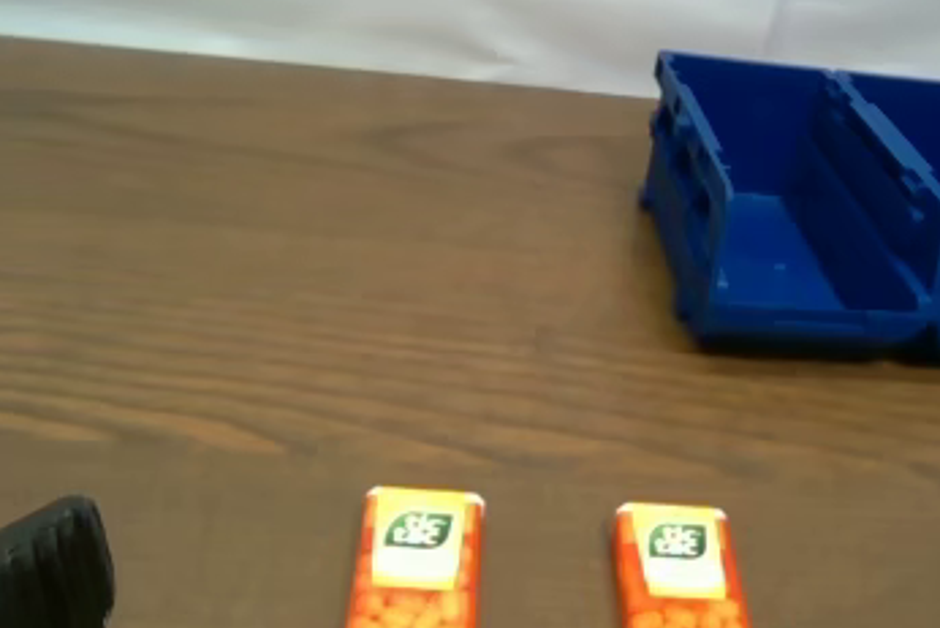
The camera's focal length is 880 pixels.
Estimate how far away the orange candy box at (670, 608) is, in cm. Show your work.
True size ≈ 3.8 cm
Edge pixels: (624, 614), (743, 601)
Size in pixels = √((743 - 624)² + (614 - 601)²) = 120 px
Distance = focal length · true size / size in pixels = 880 · 3.8 / 120 = 27.9 cm
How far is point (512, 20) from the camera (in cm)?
58.2
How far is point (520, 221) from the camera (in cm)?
46.6
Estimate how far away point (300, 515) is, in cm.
29.4
